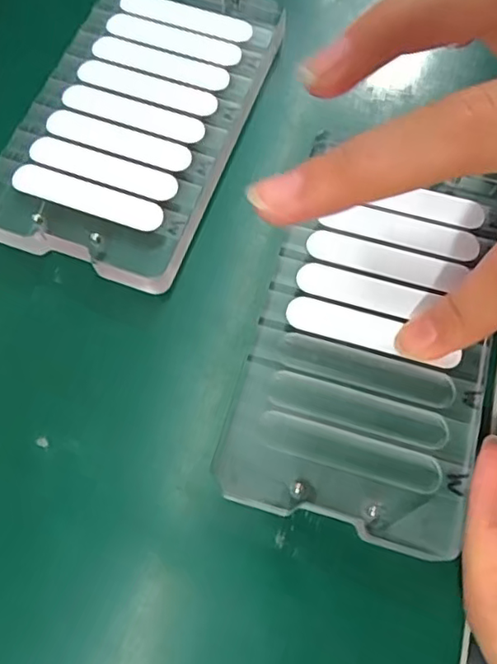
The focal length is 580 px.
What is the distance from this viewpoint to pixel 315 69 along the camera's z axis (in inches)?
5.14

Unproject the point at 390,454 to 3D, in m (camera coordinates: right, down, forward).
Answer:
(0.039, 0.034, 0.161)

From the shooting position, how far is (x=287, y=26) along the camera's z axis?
224mm

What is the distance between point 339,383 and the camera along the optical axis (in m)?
0.168

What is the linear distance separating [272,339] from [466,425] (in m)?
0.060

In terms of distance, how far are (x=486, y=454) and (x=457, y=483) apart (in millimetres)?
11

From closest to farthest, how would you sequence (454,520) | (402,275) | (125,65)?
(454,520)
(402,275)
(125,65)

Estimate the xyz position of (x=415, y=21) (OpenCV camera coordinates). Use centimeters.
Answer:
(3.6, -6.7, 12.4)

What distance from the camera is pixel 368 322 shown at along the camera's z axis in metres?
0.174

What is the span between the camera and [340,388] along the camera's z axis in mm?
167

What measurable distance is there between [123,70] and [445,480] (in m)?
0.172

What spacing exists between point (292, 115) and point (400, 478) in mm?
135

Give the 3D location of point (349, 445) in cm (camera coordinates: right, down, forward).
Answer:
(2.8, 3.1, 16.1)

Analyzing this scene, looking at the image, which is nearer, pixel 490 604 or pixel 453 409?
pixel 490 604

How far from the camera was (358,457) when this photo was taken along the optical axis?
16.0 cm

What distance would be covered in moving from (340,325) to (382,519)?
0.055 meters

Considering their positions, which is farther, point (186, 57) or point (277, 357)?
point (186, 57)

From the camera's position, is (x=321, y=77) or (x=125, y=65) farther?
(x=125, y=65)

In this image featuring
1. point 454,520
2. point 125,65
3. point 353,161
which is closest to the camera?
point 353,161

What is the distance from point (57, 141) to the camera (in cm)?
19.7

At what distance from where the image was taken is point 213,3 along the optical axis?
0.736 ft

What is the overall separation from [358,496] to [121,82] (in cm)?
16.0

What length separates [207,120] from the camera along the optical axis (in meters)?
0.199
